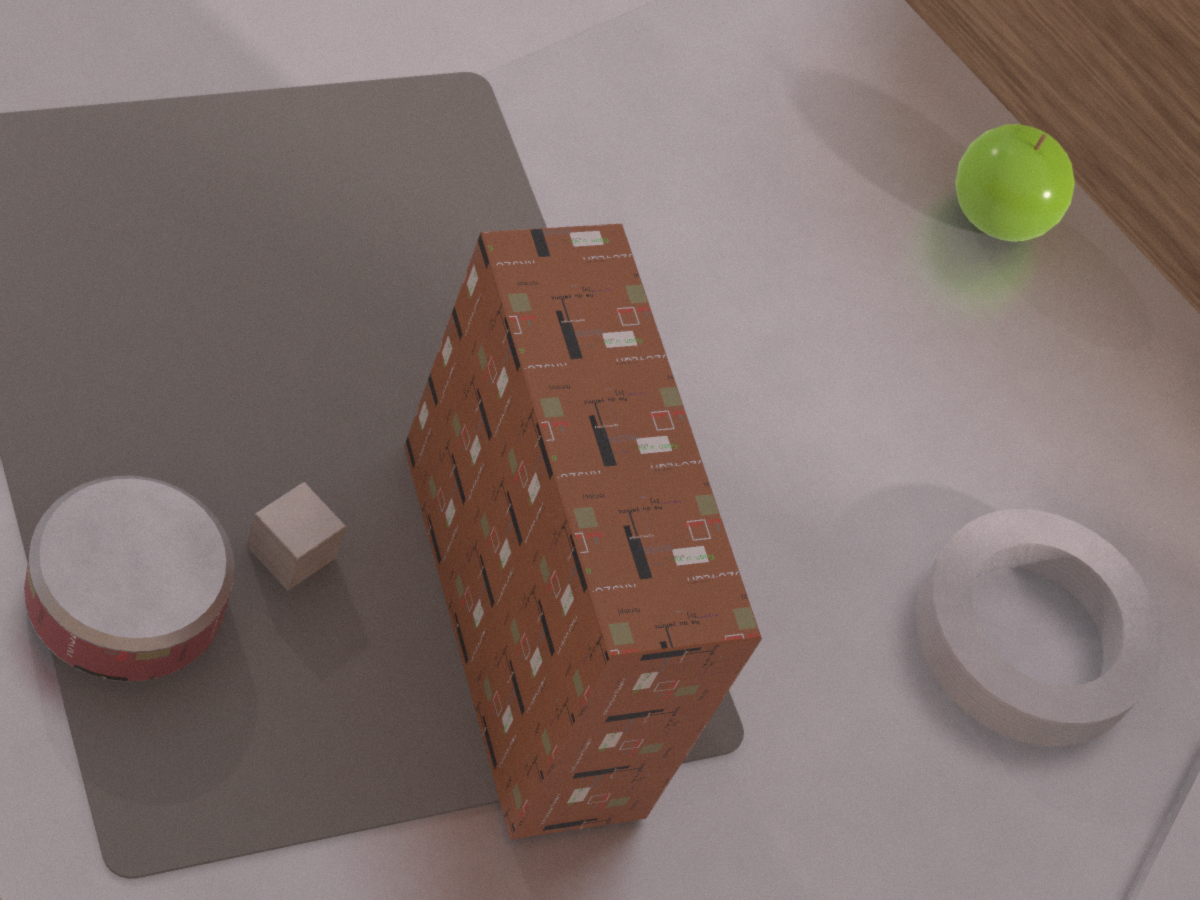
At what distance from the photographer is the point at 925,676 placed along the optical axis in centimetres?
116.0

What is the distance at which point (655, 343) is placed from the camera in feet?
3.32

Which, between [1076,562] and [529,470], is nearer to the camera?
[529,470]

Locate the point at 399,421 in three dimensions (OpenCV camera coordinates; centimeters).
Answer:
(-9.3, -1.3, 115.9)

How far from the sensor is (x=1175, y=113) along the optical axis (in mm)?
1429

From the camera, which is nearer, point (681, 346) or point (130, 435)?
point (130, 435)

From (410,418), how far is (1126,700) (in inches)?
13.97

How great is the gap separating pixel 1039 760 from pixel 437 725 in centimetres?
28.3

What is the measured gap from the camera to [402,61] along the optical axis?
2.14 metres

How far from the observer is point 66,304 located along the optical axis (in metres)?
1.15

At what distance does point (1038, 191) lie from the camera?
128.2cm

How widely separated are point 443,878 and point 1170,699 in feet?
1.22

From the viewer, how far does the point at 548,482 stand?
97.1 cm

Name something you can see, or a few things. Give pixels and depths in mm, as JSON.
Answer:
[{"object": "can", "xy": [128, 578], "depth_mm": 1038}]

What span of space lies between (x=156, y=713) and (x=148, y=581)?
0.06 meters

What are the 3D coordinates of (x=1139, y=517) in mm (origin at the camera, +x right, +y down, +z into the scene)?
(268, 34, 1245)

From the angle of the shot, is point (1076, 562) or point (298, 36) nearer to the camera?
point (1076, 562)

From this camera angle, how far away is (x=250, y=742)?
3.447ft
